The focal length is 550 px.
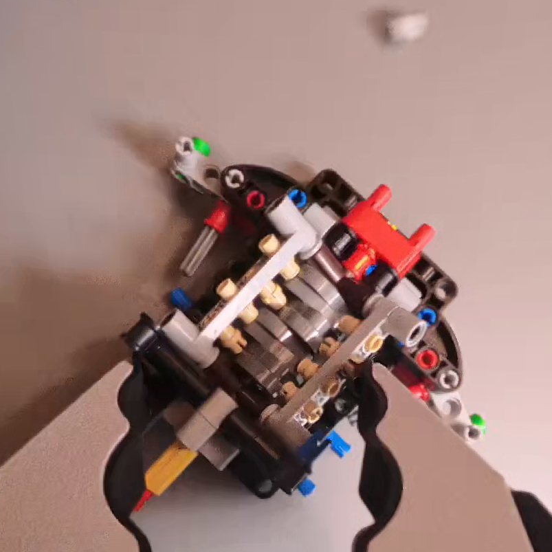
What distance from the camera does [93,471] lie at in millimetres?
87

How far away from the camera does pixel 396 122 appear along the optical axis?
20.0 cm

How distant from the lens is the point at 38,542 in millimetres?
72

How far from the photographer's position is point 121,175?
0.186 metres
